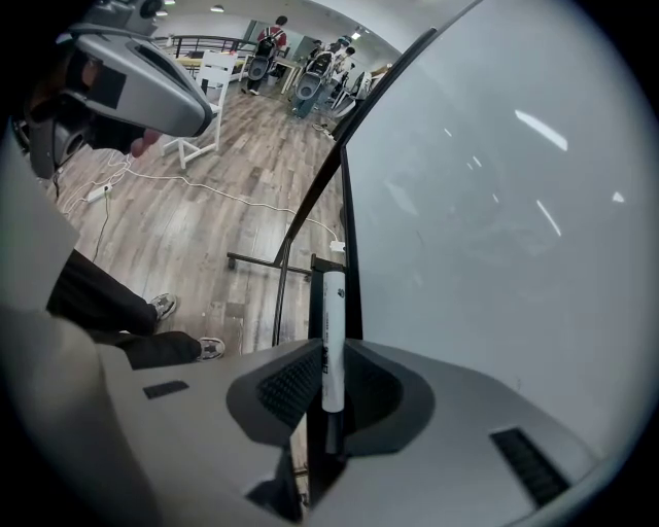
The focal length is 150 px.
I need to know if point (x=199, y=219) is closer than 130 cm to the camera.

yes

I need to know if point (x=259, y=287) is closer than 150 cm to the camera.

yes

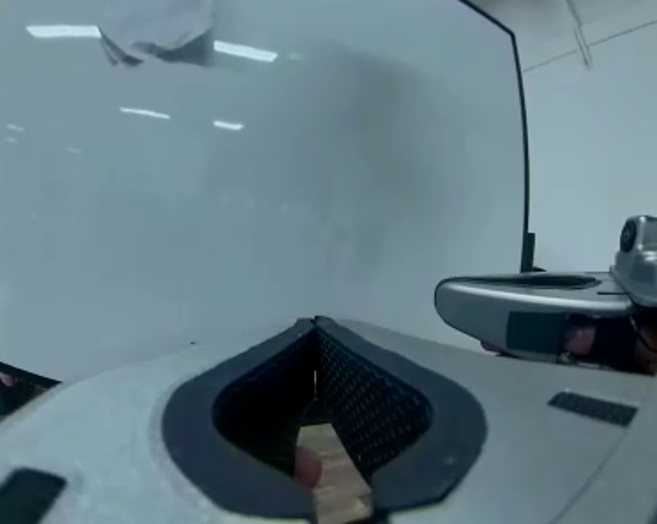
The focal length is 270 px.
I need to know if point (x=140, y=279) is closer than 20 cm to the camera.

no

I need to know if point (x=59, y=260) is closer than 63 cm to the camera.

yes

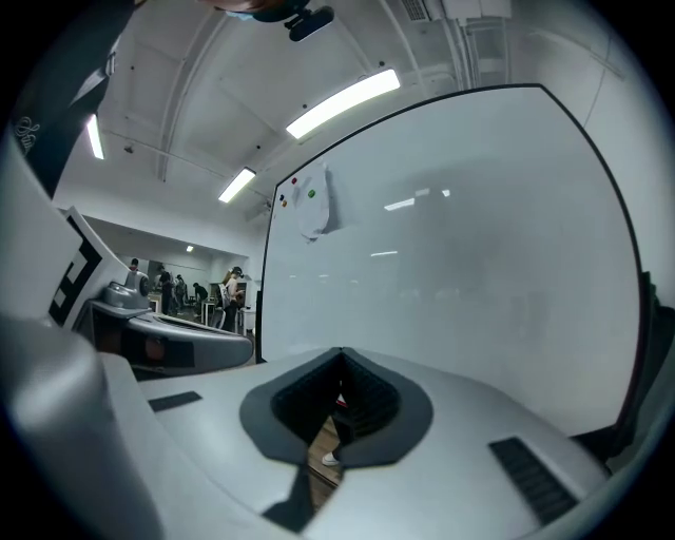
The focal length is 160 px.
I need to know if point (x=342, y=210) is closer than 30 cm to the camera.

no

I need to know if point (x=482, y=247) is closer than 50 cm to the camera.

yes

